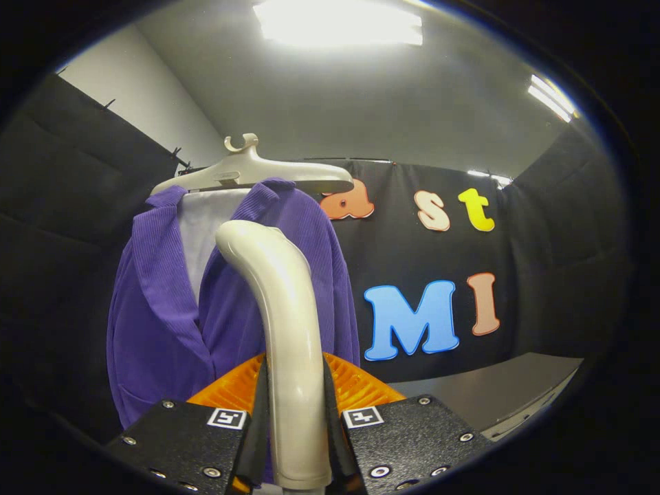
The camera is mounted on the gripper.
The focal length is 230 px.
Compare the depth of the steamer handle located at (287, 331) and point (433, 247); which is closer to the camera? The steamer handle located at (287, 331).
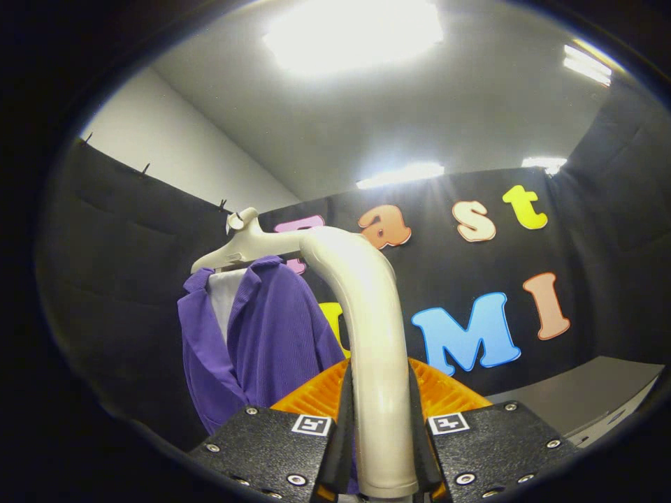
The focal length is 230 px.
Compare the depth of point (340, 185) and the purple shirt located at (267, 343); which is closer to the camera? The purple shirt located at (267, 343).
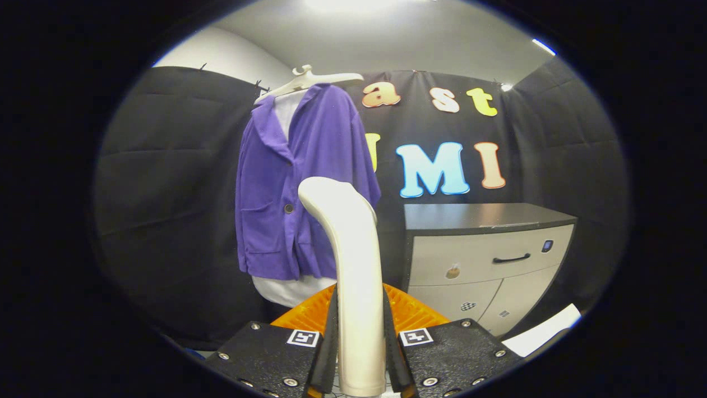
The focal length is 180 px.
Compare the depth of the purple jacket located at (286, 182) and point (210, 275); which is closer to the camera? The purple jacket located at (286, 182).
